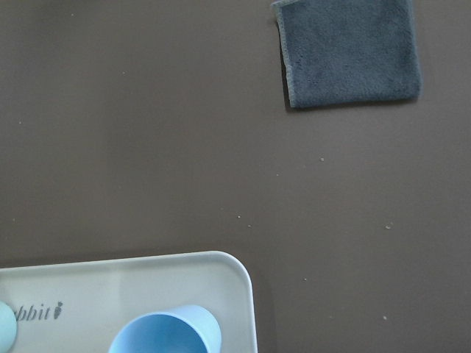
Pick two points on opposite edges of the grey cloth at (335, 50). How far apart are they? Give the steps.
True size: about 12.4 cm
Opposite edges: (281, 55), (415, 45)
Size in the image = sqrt((415 - 281)^2 + (55 - 45)^2) = 134 px
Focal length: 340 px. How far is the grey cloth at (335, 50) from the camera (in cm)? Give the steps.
Distance from the camera = focal length * true size / size in the image = 340 * 12.4 / 134 = 31.5 cm
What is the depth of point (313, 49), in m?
0.334
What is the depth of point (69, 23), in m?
0.393
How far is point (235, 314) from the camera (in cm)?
30.6
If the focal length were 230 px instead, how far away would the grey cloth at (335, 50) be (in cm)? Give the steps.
Distance from the camera = focal length * true size / size in the image = 230 * 12.4 / 134 = 21.3 cm
